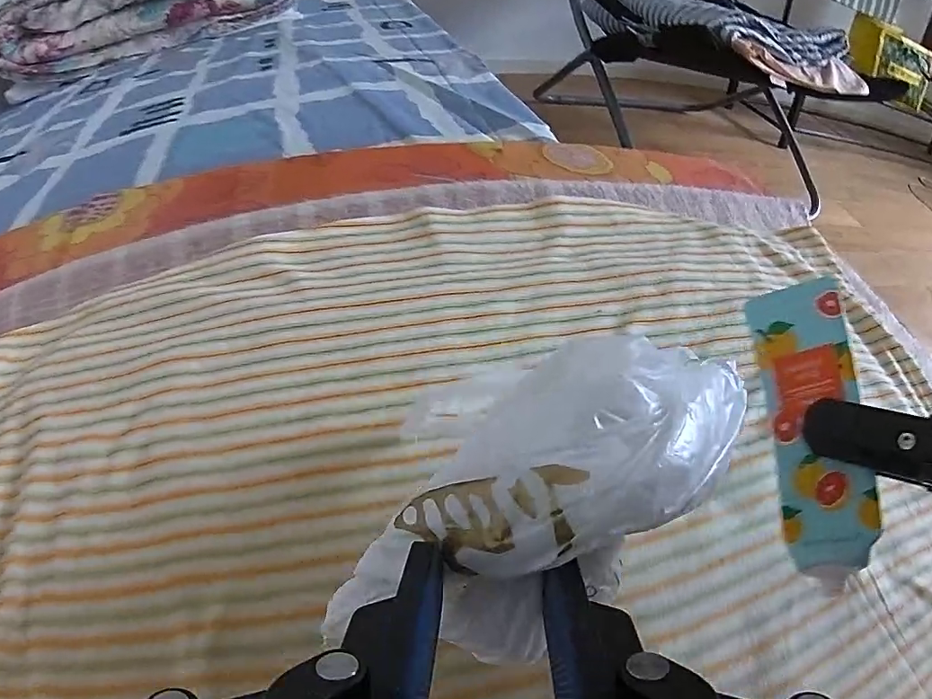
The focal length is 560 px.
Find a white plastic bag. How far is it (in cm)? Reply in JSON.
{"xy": [593, 447], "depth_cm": 11.4}
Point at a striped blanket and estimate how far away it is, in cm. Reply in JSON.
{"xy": [164, 472], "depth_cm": 19.2}
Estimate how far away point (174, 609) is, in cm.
16.1
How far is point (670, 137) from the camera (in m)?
1.28
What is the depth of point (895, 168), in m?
1.52
